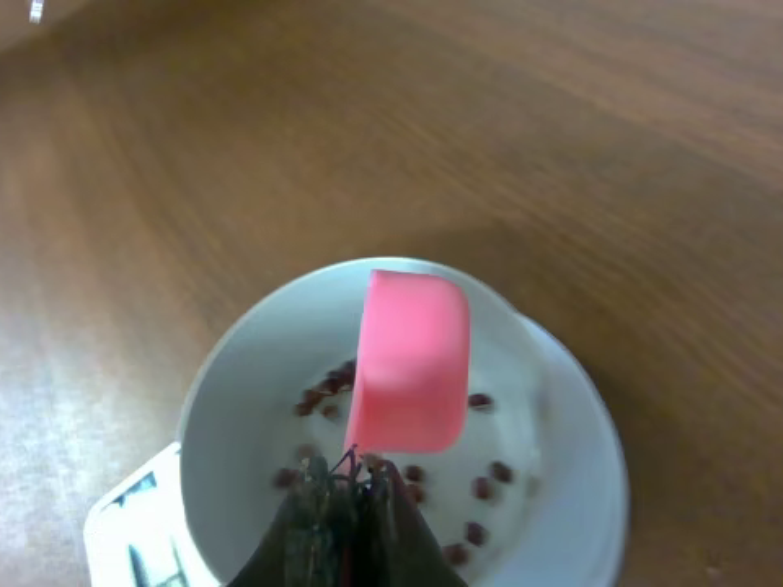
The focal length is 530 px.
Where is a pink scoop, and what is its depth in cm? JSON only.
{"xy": [413, 351], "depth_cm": 10.7}
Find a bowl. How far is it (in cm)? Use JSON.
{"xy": [289, 341], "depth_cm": 20.9}
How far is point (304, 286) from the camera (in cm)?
20.2
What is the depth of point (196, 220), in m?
0.384
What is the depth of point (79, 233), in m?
0.421
